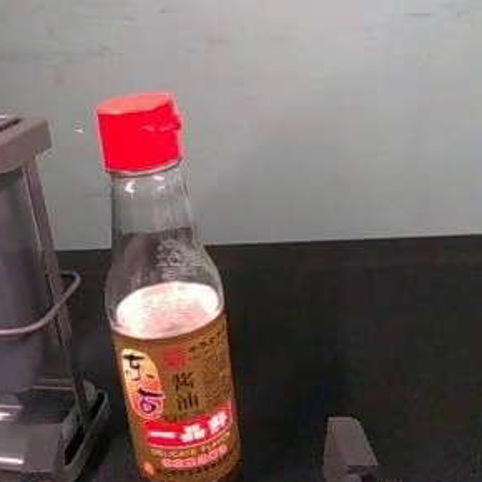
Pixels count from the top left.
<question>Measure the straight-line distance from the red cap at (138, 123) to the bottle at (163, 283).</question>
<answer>about 62 millimetres</answer>
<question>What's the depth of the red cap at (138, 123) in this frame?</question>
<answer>about 231 millimetres</answer>
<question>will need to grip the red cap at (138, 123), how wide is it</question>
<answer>about 30 millimetres</answer>
